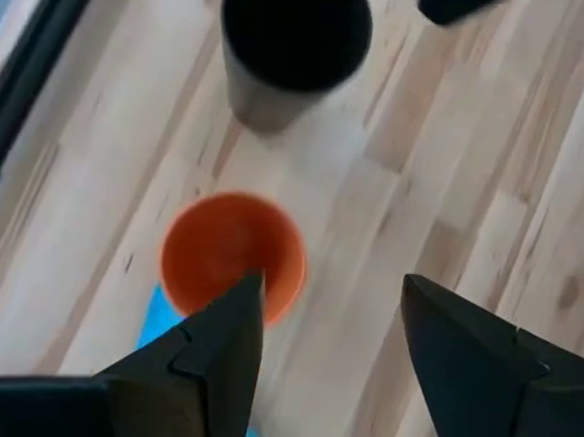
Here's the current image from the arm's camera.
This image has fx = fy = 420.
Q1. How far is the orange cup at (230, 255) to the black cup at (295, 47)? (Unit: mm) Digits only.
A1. 155

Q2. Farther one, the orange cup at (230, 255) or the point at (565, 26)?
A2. point at (565, 26)

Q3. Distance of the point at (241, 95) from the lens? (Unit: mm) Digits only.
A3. 262

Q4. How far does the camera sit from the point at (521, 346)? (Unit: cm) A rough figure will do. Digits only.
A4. 7

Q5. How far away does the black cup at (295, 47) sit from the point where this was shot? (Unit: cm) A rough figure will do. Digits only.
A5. 29

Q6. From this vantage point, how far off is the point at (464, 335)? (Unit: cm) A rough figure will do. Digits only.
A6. 7

